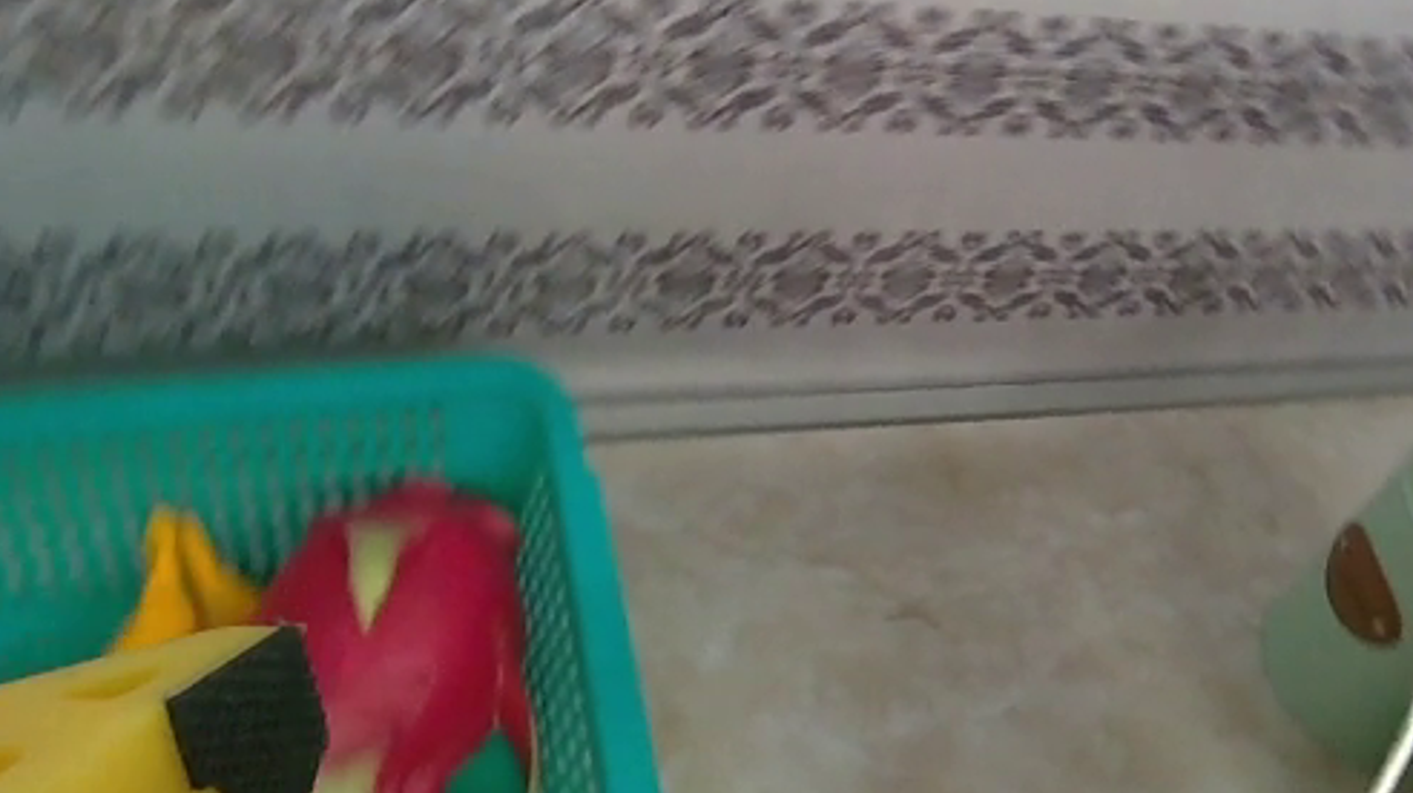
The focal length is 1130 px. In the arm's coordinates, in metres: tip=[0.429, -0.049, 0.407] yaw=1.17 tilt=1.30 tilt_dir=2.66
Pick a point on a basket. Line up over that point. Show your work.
Basket: at (265, 449)
Where the gripper would land: below the image
Gap right in the image: about -0.163 m
Gap up in the image: about 0.236 m
Image right, in the arm's axes = (cos(yaw), sin(yaw)) = (cos(1.17), sin(1.17)) = (0.390, 0.921)
Image up, in the arm's axes = (-sin(yaw), cos(yaw)) = (-0.921, 0.390)
Move = gap right * image right + gap up * image up = -0.163 * (0.390, 0.921) + 0.236 * (-0.921, 0.390) = (-0.281, -0.058) m
Goal = tip + move = (0.429, -0.049) + (-0.281, -0.058) = (0.148, -0.107) m
Length of the move = sqrt((-0.281)^2 + (-0.058)^2) = 0.287 m
Lined up already (within 0.02 m)? 0.287 >= 0.02, so no
